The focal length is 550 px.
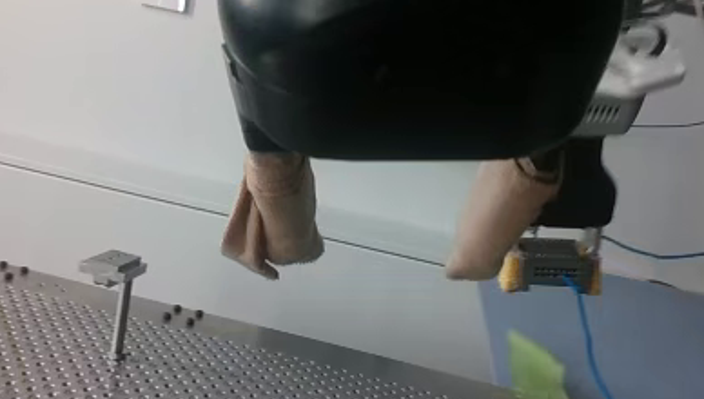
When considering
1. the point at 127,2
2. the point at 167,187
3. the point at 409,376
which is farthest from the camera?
the point at 127,2

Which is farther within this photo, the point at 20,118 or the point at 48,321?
the point at 20,118

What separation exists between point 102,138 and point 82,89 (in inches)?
4.76

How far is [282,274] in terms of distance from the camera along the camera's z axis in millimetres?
1141

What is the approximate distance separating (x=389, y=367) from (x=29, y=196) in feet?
2.98

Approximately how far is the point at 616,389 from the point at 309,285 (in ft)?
1.97

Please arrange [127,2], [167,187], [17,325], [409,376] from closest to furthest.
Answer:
[17,325]
[409,376]
[167,187]
[127,2]

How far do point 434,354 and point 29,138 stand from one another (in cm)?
108.5

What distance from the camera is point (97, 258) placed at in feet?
1.68

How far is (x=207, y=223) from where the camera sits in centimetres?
115.2

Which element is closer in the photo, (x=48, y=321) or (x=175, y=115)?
(x=48, y=321)

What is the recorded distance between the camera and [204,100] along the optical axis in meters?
1.31

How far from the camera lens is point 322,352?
67.5 cm

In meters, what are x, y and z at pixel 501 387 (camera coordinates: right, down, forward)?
(0.188, 0.236, 0.687)

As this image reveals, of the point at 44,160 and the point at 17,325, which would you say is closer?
the point at 17,325

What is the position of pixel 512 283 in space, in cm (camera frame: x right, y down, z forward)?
(10.4, 5.5, 35.4)

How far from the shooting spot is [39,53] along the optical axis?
1.31m

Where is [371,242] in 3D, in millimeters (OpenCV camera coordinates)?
(40, 89, 1150)

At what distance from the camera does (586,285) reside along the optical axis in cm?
34.0

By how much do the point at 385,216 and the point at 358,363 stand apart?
68.0cm

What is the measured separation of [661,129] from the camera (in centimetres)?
128.9

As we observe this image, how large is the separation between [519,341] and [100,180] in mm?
894

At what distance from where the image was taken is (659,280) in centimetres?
130.0
